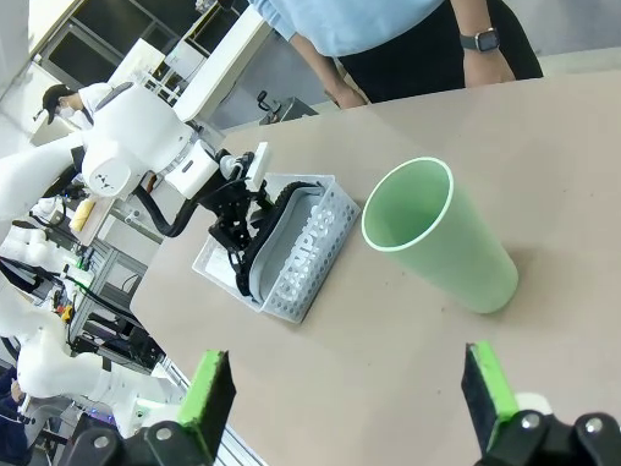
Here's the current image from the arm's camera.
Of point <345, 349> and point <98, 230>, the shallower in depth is point <345, 349>.
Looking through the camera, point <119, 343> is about 264.9 centimetres away.
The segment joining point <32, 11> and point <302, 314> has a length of 580.8 centimetres.
